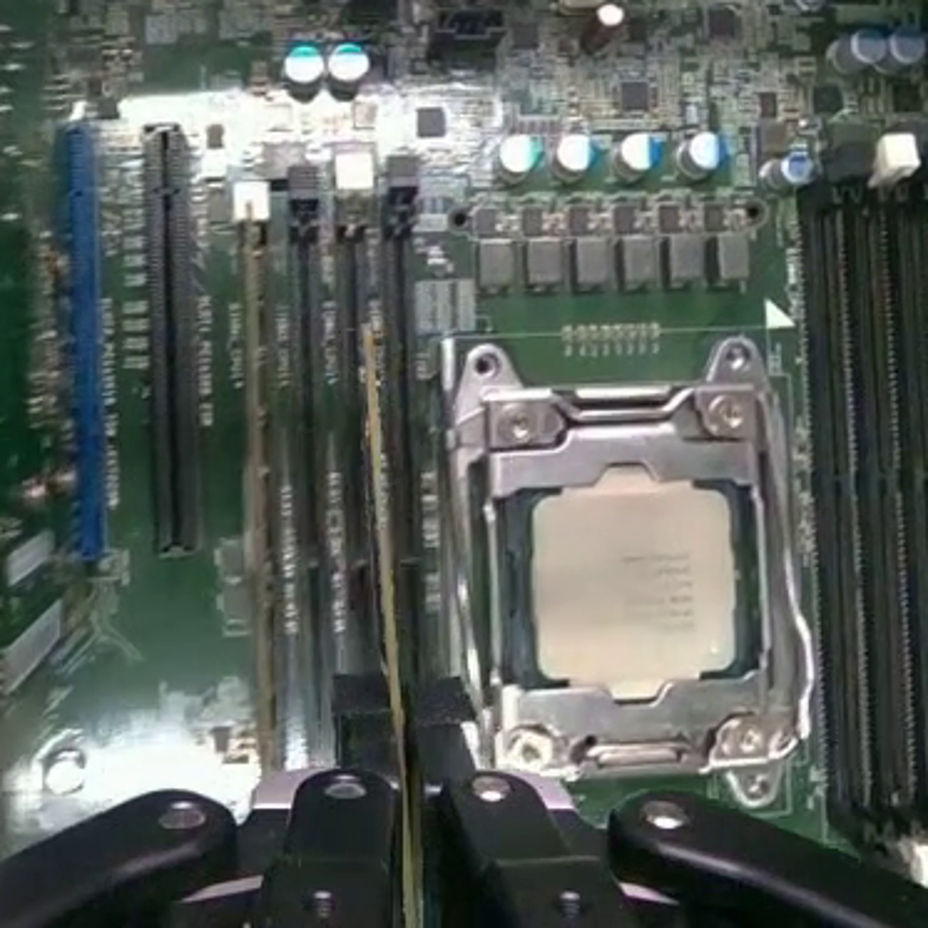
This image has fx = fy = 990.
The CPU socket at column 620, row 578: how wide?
~7.6 cm
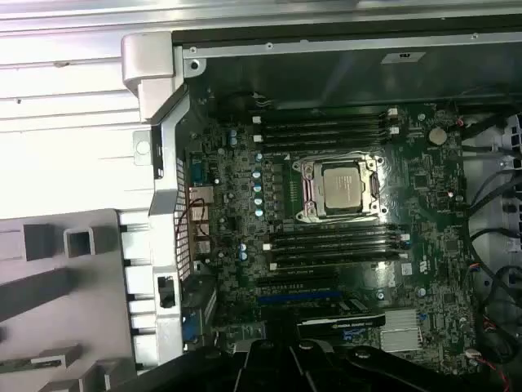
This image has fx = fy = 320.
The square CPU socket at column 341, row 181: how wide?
~4.0 cm
